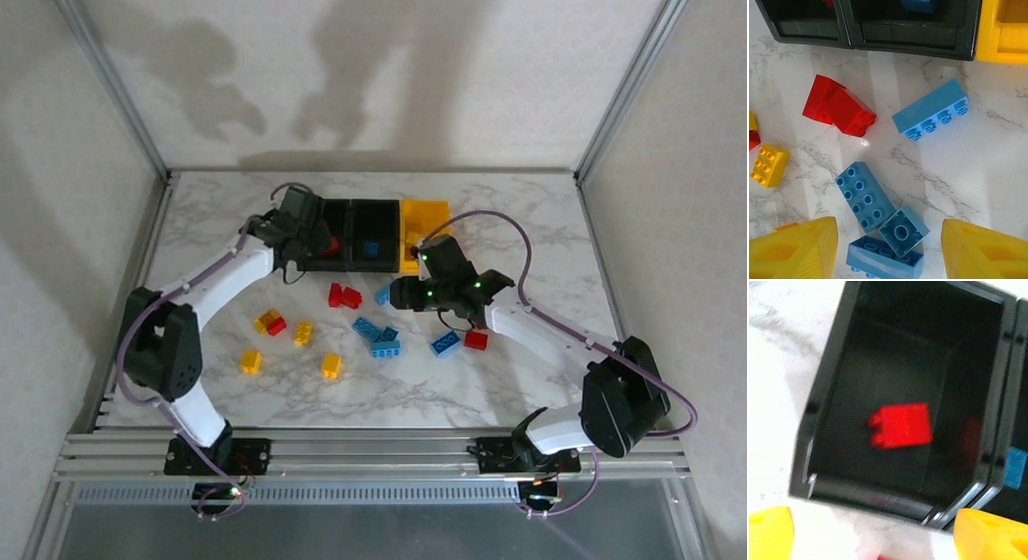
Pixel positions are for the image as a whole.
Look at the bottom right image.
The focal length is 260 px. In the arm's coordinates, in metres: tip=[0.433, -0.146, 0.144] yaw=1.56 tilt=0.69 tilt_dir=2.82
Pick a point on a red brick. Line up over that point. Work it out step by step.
Red brick: pixel (900, 424)
Spot straight below the gripper: (842, 498)
Gap right in the image ≈ 0.043 m
Gap up in the image ≈ 0.057 m
Image right, in the arm's axes = (cos(yaw), sin(yaw)) = (cos(1.56), sin(1.56)) = (0.011, 1.000)
Image up, in the arm's axes = (-sin(yaw), cos(yaw)) = (-1.000, 0.011)
Move = gap right × image right + gap up × image up = 0.043 × (0.011, 1.000) + 0.057 × (-1.000, 0.011) = (-0.057, 0.044) m
Target = tip + move = (0.433, -0.146) + (-0.057, 0.044) = (0.376, -0.102) m
Length of the move = √((-0.057)² + 0.044²) = 0.072 m
Lined up before the move (within 0.02 m)? 0.072 ≥ 0.02, so no
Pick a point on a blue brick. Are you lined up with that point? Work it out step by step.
Blue brick: pixel (1016, 467)
Spot straight below the gripper: (842, 498)
Gap right in the image ≈ 0.155 m
Gap up in the image ≈ 0.026 m
Image right, in the arm's axes = (cos(yaw), sin(yaw)) = (cos(1.56), sin(1.56)) = (0.011, 1.000)
Image up, in the arm's axes = (-sin(yaw), cos(yaw)) = (-1.000, 0.011)
Move = gap right × image right + gap up × image up = 0.155 × (0.011, 1.000) + 0.026 × (-1.000, 0.011) = (-0.024, 0.155) m
Target = tip + move = (0.433, -0.146) + (-0.024, 0.155) = (0.409, 0.009) m
Length of the move = √((-0.024)² + 0.155²) = 0.157 m
Lined up (within 0.02 m)? 0.157 ≥ 0.02, so no
